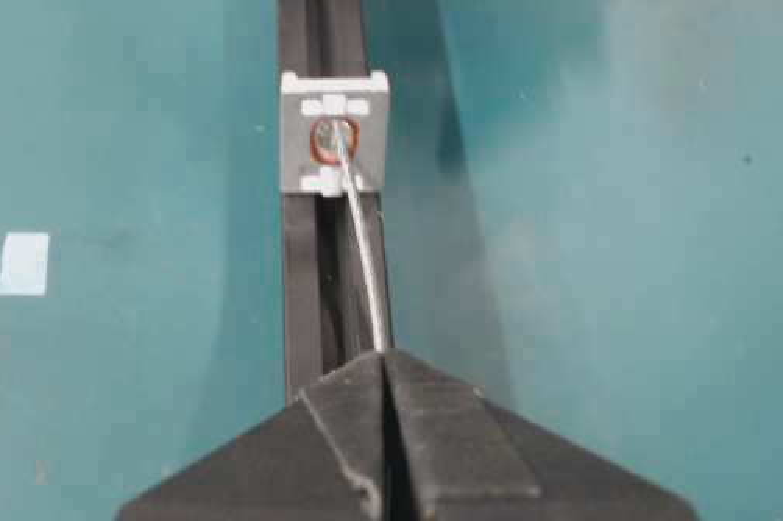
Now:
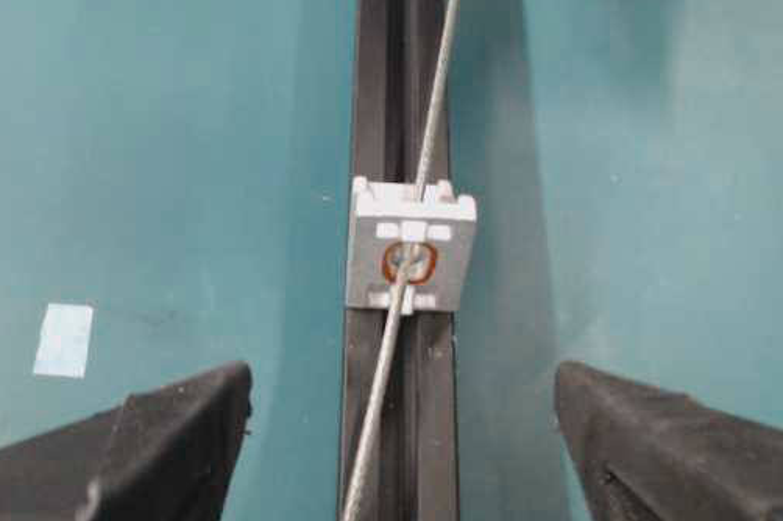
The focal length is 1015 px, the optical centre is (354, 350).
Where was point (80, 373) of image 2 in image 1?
[41, 291]
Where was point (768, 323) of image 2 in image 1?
[671, 207]
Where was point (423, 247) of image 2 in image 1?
[344, 122]
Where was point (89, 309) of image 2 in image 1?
[46, 236]
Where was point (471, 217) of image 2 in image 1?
[384, 89]
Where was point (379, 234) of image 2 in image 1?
[305, 112]
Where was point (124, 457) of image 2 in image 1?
on the gripper
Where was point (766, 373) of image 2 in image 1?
[672, 249]
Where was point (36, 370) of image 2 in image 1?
out of view
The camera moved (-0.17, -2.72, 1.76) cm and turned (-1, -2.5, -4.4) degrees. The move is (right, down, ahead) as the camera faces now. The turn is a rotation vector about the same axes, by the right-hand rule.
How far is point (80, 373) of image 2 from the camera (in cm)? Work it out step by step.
Match in image 1: (41, 291)
Lens distortion: small
Corrected for the turn = (41, 291) rotated by (1, 2.5, 4.4) degrees = (94, 252)
Parallax in y = 252 − 373 = -121 px
Pixels from centre = 252 − 350 = -98 px
Depth = (focal length × move down − pixels from centre × move ahead) / parallax = (1015 × (-2.72) − (-98) × 1.76) / (-121) = (-2760.8 − (-172.48)) / (-121) = -2588.32 / (-121) = 21.4 cm
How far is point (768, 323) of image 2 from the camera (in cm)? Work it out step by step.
Match in image 1: (671, 207)
Lens distortion: small
Corrected for the turn = (671, 207) rotated by (1, 2.5, 4.4) degrees = (732, 214)
Parallax in y = 214 − 323 = -109 px
Pixels from centre = 214 − 350 = -136 px
Depth = (focal length × move down − pixels from centre × move ahead) / parallax = (1015 × (-2.72) − (-136) × 1.76) / (-109) = (-2760.8 − (-239.36)) / (-109) = -2521.44 / (-109) = 23.1 cm
